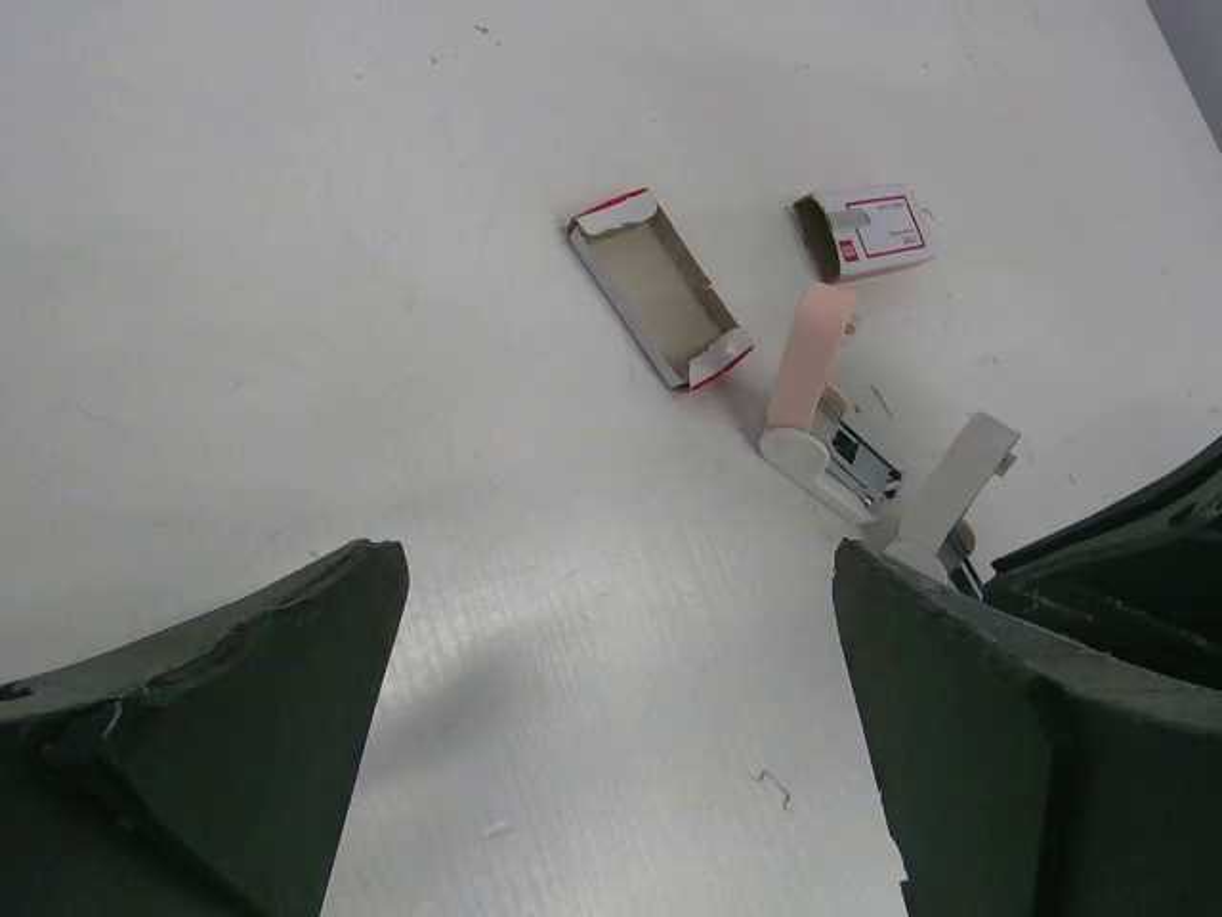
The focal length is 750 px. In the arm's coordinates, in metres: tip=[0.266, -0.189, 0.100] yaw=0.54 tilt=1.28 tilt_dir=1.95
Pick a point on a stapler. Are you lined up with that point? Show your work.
Stapler: pixel (816, 365)
Where the gripper would land if it went straight down: (484, 616)
Offset right in the picture: about 0.082 m
Offset up in the picture: about 0.075 m
Picture right, in the arm's axes = (cos(yaw), sin(yaw)) = (cos(0.54), sin(0.54)) = (0.858, 0.514)
Picture up, in the arm's axes = (-sin(yaw), cos(yaw)) = (-0.514, 0.858)
Move = offset right * picture right + offset up * picture up = 0.082 * (0.858, 0.514) + 0.075 * (-0.514, 0.858) = (0.032, 0.106) m
Target = tip + move = (0.266, -0.189) + (0.032, 0.106) = (0.298, -0.083) m
Distance to move = sqrt(0.032^2 + 0.106^2) = 0.111 m
Lined up (within 0.02 m)? 0.111 >= 0.02, so no
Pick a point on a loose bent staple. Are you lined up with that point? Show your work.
Loose bent staple: pixel (772, 784)
Where the gripper would land if it went straight down: (484, 616)
Offset right in the picture: about 0.101 m
Offset up in the picture: about -0.047 m
Picture right, in the arm's axes = (cos(yaw), sin(yaw)) = (cos(0.54), sin(0.54)) = (0.858, 0.514)
Picture up, in the arm's axes = (-sin(yaw), cos(yaw)) = (-0.514, 0.858)
Move = offset right * picture right + offset up * picture up = 0.101 * (0.858, 0.514) + (-0.047) * (-0.514, 0.858) = (0.111, 0.012) m
Target = tip + move = (0.266, -0.189) + (0.111, 0.012) = (0.377, -0.177) m
Distance to move = sqrt(0.111^2 + 0.012^2) = 0.112 m
Lined up (within 0.02 m)? 0.112 >= 0.02, so no
